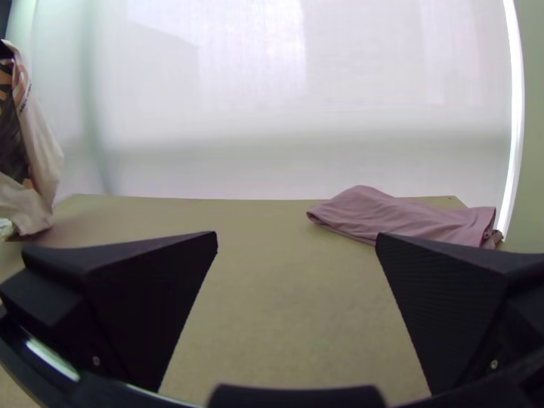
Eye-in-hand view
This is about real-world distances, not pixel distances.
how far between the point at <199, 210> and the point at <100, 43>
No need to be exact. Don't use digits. sixty-nine centimetres
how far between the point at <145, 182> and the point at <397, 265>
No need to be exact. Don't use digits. seventy-nine centimetres
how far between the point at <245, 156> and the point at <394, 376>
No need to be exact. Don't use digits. fifty-six centimetres
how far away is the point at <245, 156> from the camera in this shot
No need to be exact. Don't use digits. sixty-four centimetres
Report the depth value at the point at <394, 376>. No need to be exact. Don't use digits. seventeen centimetres
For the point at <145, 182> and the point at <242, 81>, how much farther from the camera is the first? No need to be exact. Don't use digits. sixteen centimetres
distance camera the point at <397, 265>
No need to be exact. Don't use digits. nine centimetres
